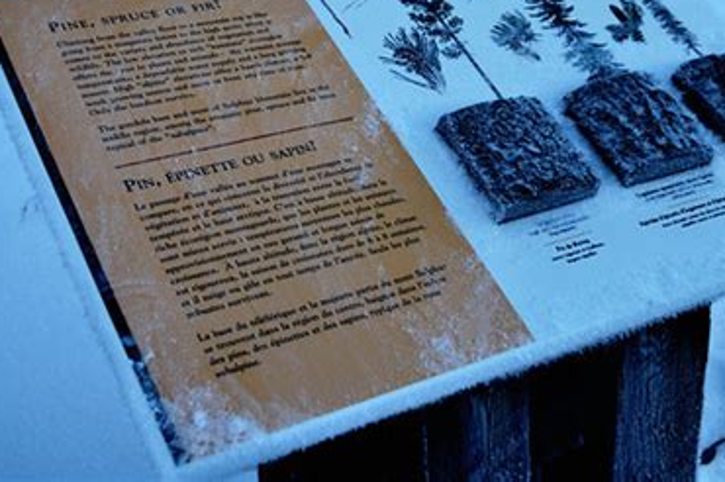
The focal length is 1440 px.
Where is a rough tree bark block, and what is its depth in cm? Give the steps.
Location: (518, 157)
Endpoints: (447, 114), (588, 196)
Span in pixels = √((588 - 447)² + (196 - 114)²) = 163 px
Real span ≈ 15.0 cm
Distance from the camera = focal length · real span / span in pixels = 1440 · 15.0 / 163 = 132.5 cm
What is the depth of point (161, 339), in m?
1.161
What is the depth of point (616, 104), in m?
1.383
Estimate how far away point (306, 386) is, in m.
1.158
